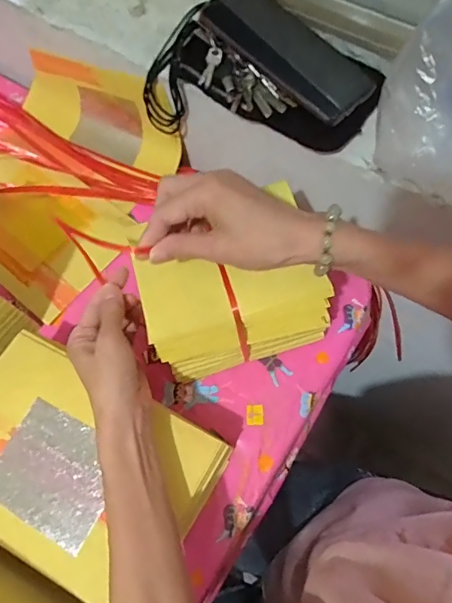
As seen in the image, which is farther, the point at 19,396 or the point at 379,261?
the point at 19,396

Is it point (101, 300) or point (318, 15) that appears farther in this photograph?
point (318, 15)

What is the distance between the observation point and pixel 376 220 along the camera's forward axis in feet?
1.603

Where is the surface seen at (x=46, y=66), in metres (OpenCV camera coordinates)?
(-0.237, -0.312, 0.609)

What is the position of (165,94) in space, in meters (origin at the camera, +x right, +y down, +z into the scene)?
(-0.068, -0.233, 0.519)

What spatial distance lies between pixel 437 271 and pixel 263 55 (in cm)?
34.4

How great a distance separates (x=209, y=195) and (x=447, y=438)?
0.946 metres

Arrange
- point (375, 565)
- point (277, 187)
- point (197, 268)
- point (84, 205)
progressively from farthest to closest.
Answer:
1. point (84, 205)
2. point (277, 187)
3. point (197, 268)
4. point (375, 565)

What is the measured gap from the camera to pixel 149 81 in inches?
19.96

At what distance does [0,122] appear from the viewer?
60.6cm

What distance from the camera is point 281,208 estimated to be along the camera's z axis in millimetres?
324

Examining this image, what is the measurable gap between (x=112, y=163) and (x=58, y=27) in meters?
0.159

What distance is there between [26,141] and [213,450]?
1.520ft

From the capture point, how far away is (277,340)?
18.37 inches

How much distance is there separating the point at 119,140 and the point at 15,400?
34.9 centimetres

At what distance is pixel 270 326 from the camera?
450mm

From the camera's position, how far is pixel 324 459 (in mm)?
1092

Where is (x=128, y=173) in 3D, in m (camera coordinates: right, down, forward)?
(-0.125, -0.164, 0.586)

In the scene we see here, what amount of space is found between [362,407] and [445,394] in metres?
0.179

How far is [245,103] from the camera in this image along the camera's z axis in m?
0.445

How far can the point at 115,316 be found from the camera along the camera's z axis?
1.301 feet

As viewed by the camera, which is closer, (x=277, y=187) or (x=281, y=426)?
(x=277, y=187)

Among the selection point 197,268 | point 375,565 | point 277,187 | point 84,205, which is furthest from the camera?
point 84,205
